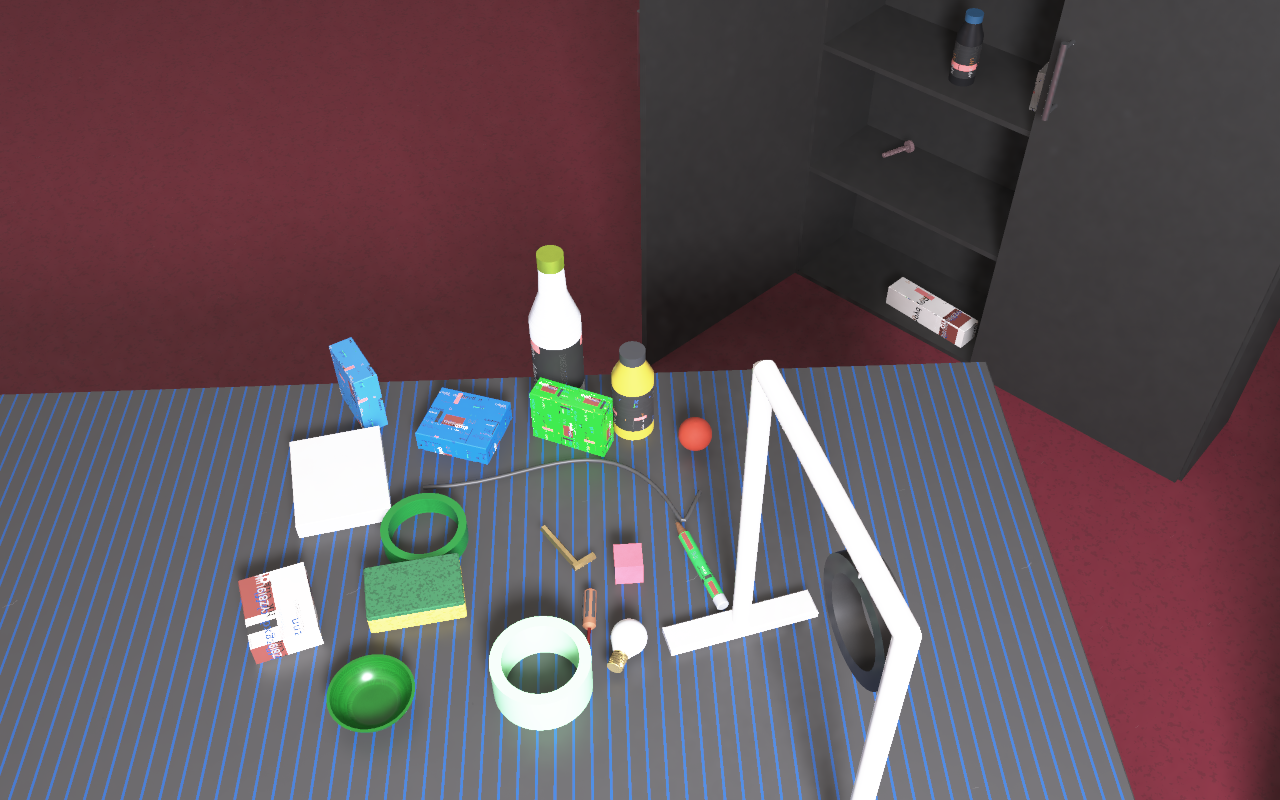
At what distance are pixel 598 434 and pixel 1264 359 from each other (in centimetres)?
165.2

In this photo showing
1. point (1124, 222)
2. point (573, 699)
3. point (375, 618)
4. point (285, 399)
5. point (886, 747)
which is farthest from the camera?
point (1124, 222)

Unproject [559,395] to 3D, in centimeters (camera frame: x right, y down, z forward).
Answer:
(-9.2, -0.5, 139.5)

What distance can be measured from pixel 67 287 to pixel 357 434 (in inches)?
59.22

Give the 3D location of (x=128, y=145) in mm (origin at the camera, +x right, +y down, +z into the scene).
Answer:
(-1244, -619, 2968)

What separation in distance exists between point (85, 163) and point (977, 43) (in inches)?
81.88

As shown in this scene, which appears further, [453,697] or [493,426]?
[493,426]

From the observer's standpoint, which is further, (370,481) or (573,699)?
(370,481)

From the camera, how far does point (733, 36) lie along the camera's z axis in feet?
6.703

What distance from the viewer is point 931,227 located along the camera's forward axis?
2.287 m

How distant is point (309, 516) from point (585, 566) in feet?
1.015

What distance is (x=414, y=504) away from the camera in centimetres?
135.6

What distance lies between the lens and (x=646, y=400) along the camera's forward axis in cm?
140.4

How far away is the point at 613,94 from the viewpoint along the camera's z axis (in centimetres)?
311.1

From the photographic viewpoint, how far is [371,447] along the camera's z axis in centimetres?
141.0

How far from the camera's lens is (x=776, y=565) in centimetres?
131.7

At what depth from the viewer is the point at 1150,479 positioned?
2.213m
